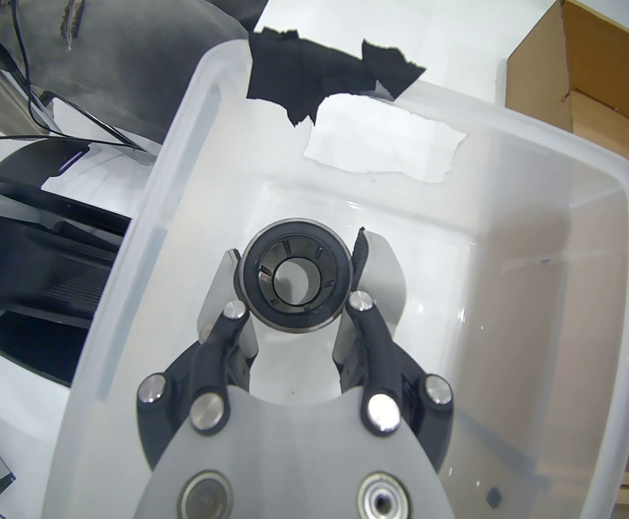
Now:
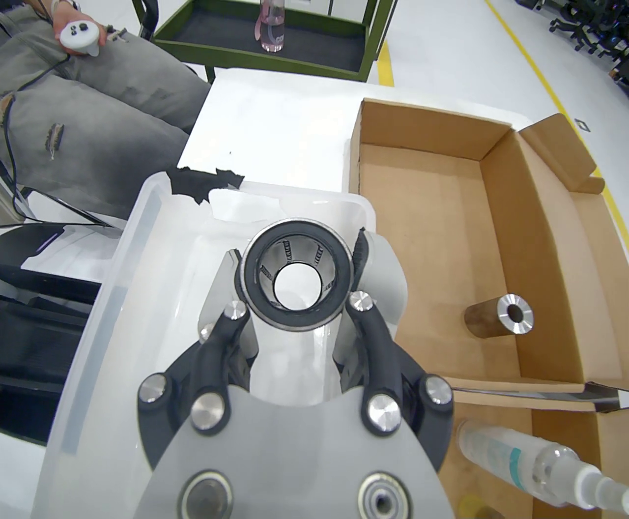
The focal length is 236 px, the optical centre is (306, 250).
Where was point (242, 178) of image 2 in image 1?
[419, 71]
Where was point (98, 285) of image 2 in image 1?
[127, 220]
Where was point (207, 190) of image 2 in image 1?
[323, 95]
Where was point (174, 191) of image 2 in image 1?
[251, 92]
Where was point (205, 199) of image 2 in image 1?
[310, 116]
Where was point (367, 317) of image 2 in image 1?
on the gripper
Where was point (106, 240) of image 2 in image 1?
[136, 165]
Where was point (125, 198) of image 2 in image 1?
[160, 113]
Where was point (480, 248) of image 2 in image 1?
out of view
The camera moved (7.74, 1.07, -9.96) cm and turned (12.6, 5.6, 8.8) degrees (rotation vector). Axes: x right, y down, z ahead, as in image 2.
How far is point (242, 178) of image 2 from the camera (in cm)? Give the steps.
Match in image 1: (419, 71)
Lens distortion: too large to triangulate
Depth by eye ≈ 19.5 cm
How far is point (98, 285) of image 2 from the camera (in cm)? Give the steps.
Match in image 1: (127, 220)
Lens distortion: too large to triangulate
Depth by eye ≈ 47.6 cm
